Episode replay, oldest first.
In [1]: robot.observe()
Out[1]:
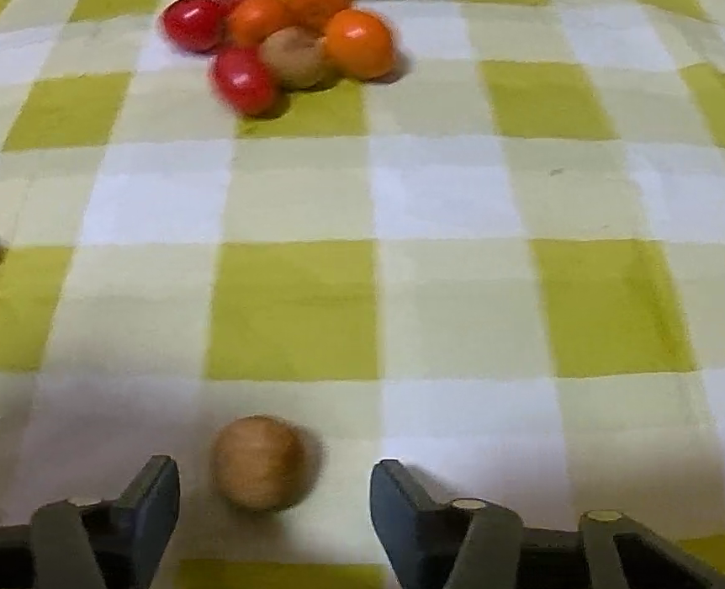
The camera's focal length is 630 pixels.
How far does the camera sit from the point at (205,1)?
27.9 centimetres

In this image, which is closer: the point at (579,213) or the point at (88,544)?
The point at (88,544)

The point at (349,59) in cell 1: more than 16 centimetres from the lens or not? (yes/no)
Yes

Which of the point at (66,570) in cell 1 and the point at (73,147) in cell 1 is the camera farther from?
The point at (73,147) in cell 1

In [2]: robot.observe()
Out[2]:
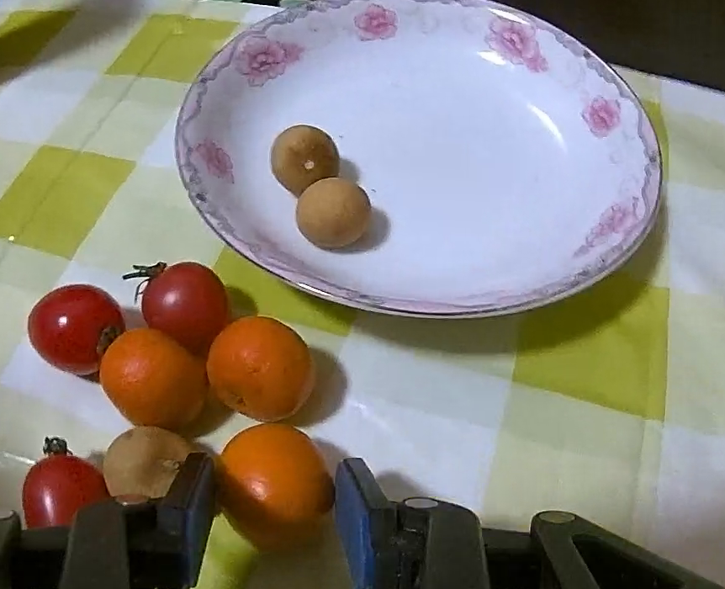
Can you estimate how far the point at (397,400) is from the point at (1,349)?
14.3 centimetres

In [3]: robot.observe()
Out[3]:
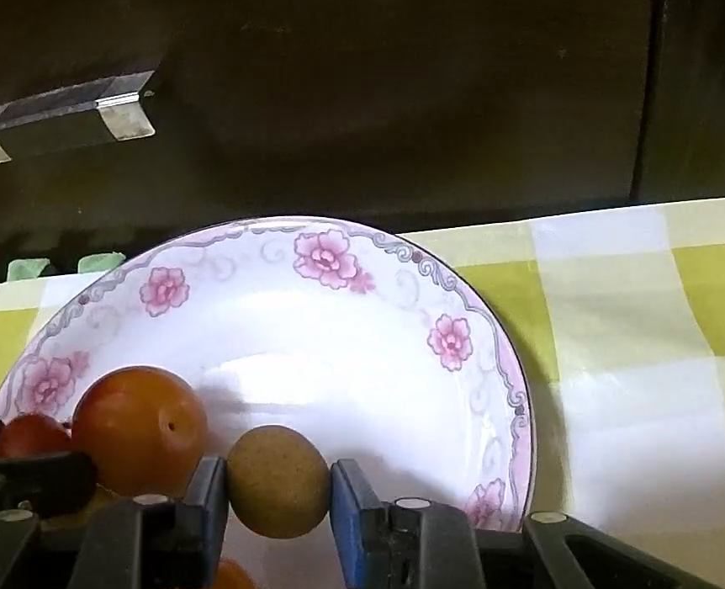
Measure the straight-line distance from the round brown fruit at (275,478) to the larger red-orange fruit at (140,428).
6.1 centimetres

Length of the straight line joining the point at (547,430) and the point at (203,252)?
14.1 centimetres

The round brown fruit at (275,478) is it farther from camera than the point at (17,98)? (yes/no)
No

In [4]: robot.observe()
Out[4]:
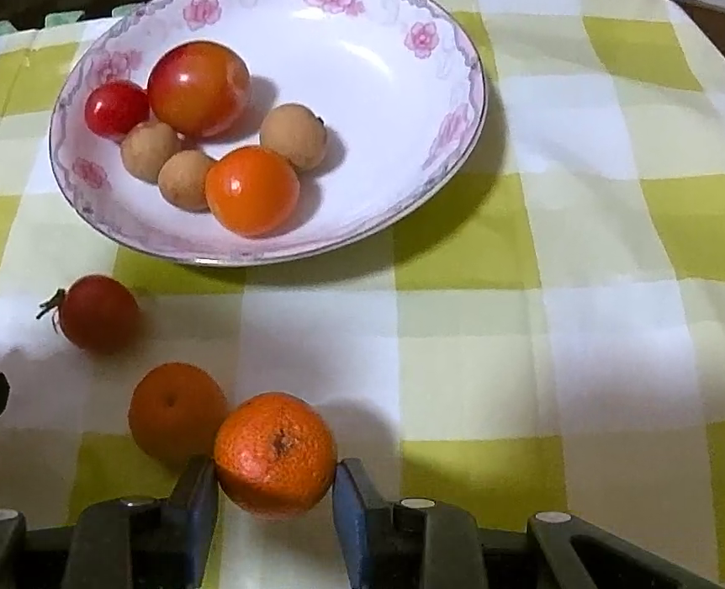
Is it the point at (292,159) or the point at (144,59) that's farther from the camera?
The point at (144,59)

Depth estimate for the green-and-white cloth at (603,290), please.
22.8 centimetres

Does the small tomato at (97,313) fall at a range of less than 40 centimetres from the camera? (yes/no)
Yes

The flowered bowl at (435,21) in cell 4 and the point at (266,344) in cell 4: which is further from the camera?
The flowered bowl at (435,21) in cell 4

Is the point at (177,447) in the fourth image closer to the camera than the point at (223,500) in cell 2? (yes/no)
No

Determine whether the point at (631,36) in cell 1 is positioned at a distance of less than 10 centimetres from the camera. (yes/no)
No

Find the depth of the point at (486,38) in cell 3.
19.9 centimetres

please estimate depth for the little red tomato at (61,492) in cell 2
13.8 centimetres

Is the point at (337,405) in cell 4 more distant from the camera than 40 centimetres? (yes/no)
No

